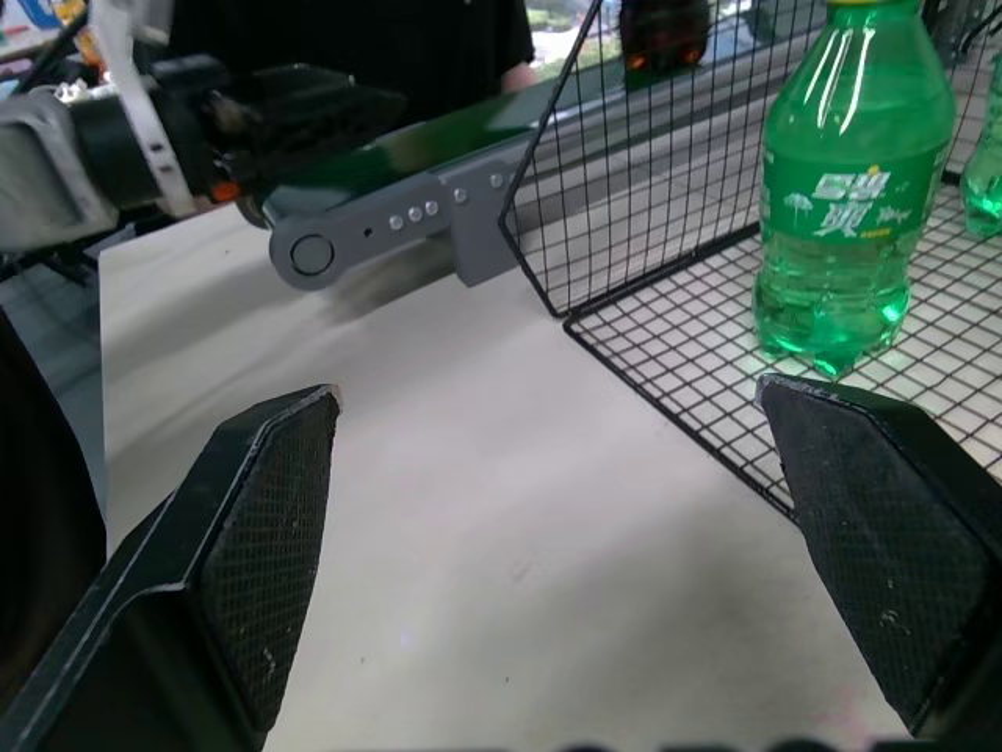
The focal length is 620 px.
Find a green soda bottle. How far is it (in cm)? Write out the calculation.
Pixel: (846, 190)
Opposite edges: (762, 158), (932, 204)
Span in the image = sqrt((932 - 762)^2 + (204 - 158)^2) = 176 px
Physical span: about 6.0 cm
Distance from the camera = focal length * physical span / span in the image = 620 * 6.0 / 176 = 21.1 cm
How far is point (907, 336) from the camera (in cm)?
27.5
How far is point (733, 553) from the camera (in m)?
0.210
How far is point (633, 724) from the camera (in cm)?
17.5
